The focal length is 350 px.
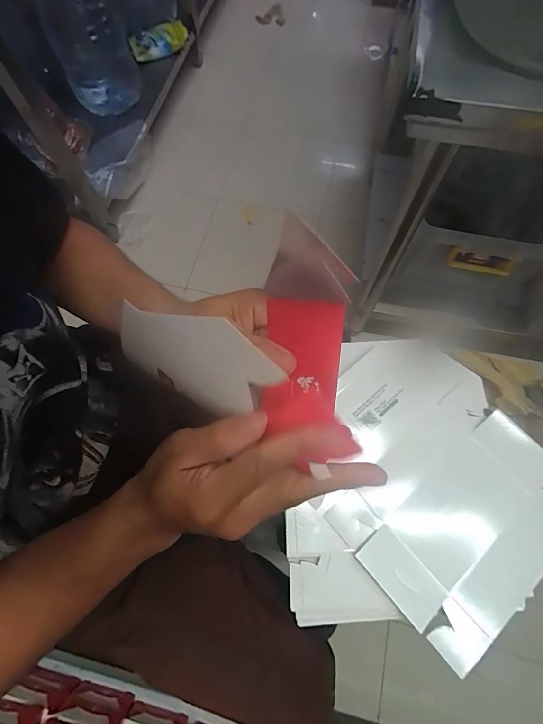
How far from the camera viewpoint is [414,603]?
1.412ft

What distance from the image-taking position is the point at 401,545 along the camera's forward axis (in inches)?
18.17

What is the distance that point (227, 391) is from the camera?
228mm

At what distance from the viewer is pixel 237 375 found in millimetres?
214

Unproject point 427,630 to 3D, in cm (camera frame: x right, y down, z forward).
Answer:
(18.9, 32.4, 42.6)

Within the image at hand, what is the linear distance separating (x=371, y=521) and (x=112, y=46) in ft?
5.101

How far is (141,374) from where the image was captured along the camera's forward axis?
45.8 centimetres

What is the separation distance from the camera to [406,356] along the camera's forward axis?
21.03 inches

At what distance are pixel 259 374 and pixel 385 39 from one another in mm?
2008

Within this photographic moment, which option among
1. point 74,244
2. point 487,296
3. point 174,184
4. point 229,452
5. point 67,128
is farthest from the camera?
point 174,184

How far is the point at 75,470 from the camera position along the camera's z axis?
340 millimetres

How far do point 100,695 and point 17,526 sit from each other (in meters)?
0.598

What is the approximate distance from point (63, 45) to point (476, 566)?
1671mm

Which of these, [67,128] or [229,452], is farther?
[67,128]

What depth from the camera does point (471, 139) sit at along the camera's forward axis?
434 mm

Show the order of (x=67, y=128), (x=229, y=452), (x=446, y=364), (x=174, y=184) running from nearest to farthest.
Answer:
(x=229, y=452) < (x=446, y=364) < (x=67, y=128) < (x=174, y=184)

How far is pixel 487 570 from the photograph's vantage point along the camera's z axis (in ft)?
1.502

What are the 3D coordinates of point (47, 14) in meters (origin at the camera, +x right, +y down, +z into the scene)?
(-0.672, -1.039, 1.057)

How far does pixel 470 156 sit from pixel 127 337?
89.3cm

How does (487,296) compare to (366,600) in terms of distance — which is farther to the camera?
(487,296)

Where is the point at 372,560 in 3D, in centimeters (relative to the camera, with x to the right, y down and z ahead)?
(12.9, 25.3, 45.1)

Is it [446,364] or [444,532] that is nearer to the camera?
[444,532]

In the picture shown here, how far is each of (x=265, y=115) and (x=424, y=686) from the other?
217.2 cm
